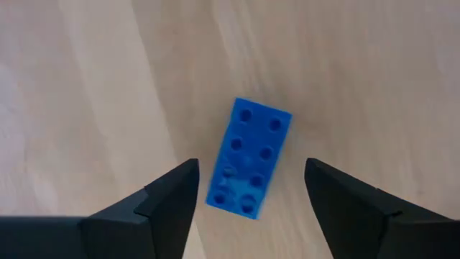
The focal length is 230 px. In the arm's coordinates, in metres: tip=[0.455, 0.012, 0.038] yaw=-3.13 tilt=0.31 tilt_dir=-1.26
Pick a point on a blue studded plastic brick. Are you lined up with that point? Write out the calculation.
Blue studded plastic brick: at (254, 137)
Where the gripper would land: (253, 163)
Error right in the picture ≈ 0.000 m
Error up in the picture ≈ 0.015 m
Picture right, in the arm's axes = (cos(yaw), sin(yaw)) = (cos(-3.13), sin(-3.13)) = (-1.000, -0.012)
Picture up, in the arm's axes = (-sin(yaw), cos(yaw)) = (0.012, -1.000)
Move = error right × picture right + error up × picture up = 0.000 × (-1.000, -0.012) + 0.015 × (0.012, -1.000) = (0.000, -0.015) m
New position = tip + move = (0.455, 0.012) + (0.000, -0.015) = (0.455, -0.003) m
Distance to move = √(0.000² + (-0.015)²) = 0.015 m
Lined up (within 0.02 m)? 0.015 < 0.02, so yes
